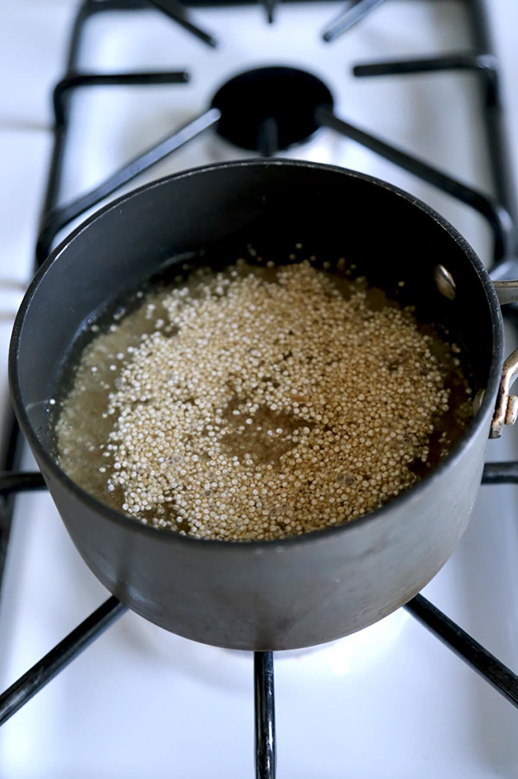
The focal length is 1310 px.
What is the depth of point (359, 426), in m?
0.56
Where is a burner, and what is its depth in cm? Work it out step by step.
Location: (270, 107)
Edge pixels: (220, 118), (331, 95)
Size in the image = √((331 - 220)² + (118 - 95)²) = 113 px
True size ≈ 6.0 cm
Distance from the camera = focal length · true size / size in the image = 1310 · 6.0 / 113 = 69.6 cm
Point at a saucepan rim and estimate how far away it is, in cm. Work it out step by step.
Location: (304, 536)
Edge pixels: (12, 400), (499, 345)
Size in the image = √((499 - 12)² + (400 - 345)²) = 490 px
True size ≈ 17.3 cm
Distance from the camera = focal length · true size / size in the image = 1310 · 17.3 / 490 = 46.3 cm
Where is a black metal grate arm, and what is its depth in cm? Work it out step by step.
Location: (431, 177)
Edge pixels: (317, 108), (513, 231)
Size in the image = √((513 - 317)² + (231 - 108)²) = 231 px
True size ≈ 11.3 cm
Distance from the camera = focal length · true size / size in the image = 1310 · 11.3 / 231 = 64.1 cm
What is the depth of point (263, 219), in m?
0.61
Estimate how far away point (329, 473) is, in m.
0.54
